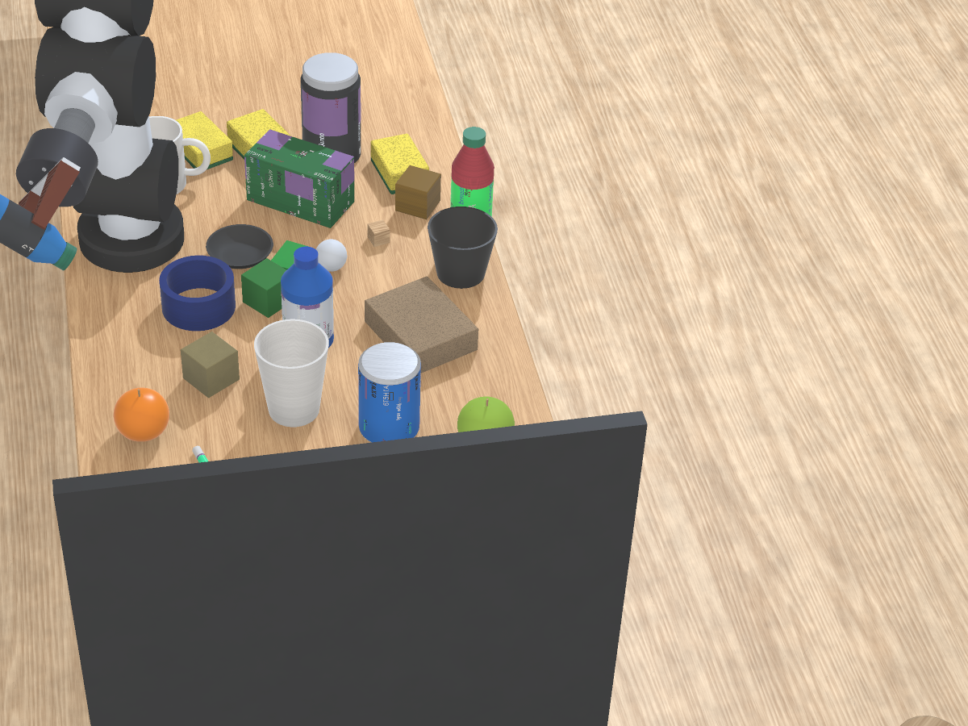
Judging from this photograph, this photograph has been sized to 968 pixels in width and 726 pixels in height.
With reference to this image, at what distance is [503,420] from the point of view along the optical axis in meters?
2.272

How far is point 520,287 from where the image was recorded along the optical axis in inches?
141.00

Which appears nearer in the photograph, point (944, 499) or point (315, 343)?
point (315, 343)

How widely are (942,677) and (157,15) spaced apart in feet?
5.217

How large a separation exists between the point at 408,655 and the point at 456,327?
1.555ft

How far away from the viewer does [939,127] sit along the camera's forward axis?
4.024 m

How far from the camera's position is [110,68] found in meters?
2.223

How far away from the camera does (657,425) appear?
3319mm

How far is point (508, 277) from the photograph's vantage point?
360.1cm

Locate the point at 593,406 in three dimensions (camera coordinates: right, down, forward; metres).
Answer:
(0.191, 0.077, 3.348)

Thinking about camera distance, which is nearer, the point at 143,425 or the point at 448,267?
the point at 143,425

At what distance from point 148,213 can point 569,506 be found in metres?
0.783

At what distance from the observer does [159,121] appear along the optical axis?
2.650 meters

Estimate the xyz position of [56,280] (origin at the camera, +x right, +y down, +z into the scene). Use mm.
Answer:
(-791, -153, 3546)

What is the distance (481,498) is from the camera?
1978 mm

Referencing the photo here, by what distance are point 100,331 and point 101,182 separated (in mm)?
193

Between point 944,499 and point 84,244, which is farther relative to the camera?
point 944,499
